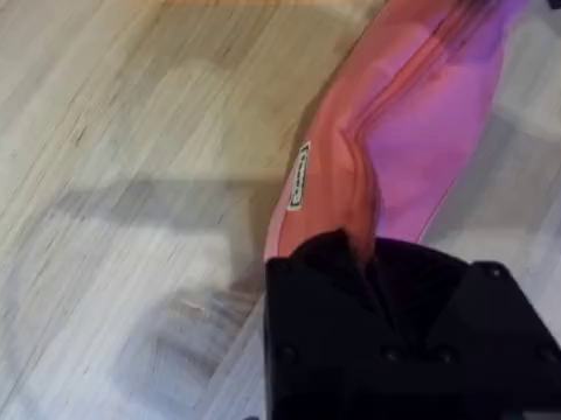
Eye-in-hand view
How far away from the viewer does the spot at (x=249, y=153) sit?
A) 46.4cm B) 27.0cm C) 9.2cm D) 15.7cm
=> B
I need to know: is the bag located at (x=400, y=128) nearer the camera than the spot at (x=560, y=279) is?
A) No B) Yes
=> B
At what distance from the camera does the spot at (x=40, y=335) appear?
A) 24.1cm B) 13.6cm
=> A
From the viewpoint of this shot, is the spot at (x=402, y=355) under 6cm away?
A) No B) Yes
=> A
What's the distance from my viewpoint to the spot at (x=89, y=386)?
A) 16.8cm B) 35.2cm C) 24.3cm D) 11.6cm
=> C
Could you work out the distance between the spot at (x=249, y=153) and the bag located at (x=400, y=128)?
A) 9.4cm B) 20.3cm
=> A
